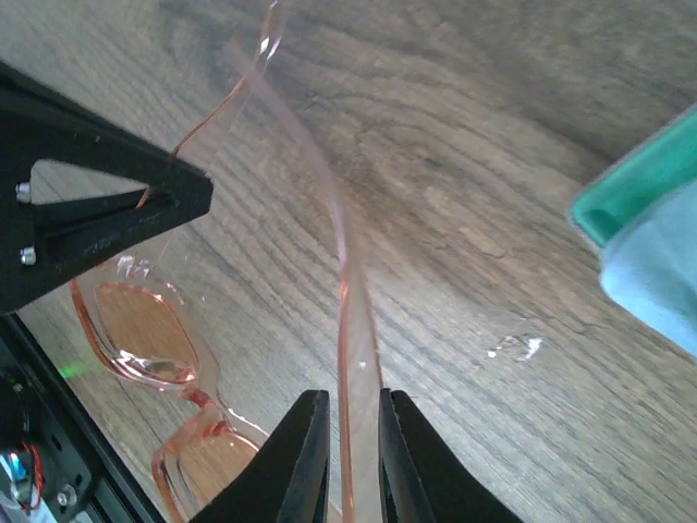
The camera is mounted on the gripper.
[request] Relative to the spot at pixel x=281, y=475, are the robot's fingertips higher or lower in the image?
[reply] Higher
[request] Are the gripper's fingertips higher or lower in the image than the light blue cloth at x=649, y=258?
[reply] Lower
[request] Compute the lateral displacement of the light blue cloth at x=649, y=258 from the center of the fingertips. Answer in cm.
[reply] Right by 10.6 centimetres
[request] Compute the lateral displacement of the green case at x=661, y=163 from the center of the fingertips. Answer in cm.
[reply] Right by 11.5 centimetres
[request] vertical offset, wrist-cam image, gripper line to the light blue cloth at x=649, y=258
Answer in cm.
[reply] Up by 0.9 centimetres
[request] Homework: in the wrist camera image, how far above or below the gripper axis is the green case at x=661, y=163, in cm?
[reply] Up by 3.8 centimetres
